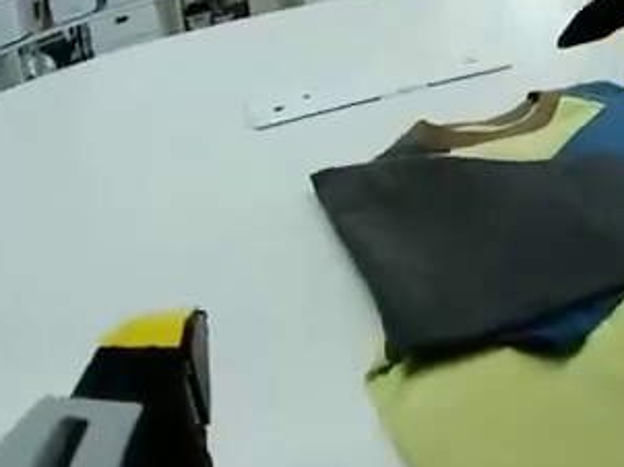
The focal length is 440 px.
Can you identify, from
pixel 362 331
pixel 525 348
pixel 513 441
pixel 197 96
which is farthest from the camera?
pixel 197 96

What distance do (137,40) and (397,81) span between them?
2017 mm

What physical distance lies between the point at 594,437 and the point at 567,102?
0.949ft

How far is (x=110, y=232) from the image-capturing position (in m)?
0.32

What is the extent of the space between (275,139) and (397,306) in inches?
8.90

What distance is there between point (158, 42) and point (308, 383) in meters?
0.86

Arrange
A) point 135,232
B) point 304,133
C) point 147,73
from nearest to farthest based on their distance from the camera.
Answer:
point 135,232, point 304,133, point 147,73

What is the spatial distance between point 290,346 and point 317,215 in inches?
4.01

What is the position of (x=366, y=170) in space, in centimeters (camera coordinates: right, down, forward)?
(3.7, -4.3, 29.2)

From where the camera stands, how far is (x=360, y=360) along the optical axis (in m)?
0.20

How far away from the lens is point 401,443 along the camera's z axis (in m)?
0.16

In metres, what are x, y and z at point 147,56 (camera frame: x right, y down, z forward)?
(-0.332, -0.308, 0.750)

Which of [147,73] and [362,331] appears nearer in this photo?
[362,331]

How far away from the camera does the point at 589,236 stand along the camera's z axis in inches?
8.06

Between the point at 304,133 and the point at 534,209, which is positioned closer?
the point at 534,209

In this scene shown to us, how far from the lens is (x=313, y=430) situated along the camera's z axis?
0.584ft

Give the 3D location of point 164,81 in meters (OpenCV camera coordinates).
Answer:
(-0.228, -0.206, 0.595)

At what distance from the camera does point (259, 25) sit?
2.565 ft

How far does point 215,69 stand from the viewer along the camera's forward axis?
0.59 m

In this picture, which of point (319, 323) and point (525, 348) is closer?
point (525, 348)

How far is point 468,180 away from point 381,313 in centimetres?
11.2

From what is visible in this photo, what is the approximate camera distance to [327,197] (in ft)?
0.94

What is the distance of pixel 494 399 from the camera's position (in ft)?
0.54
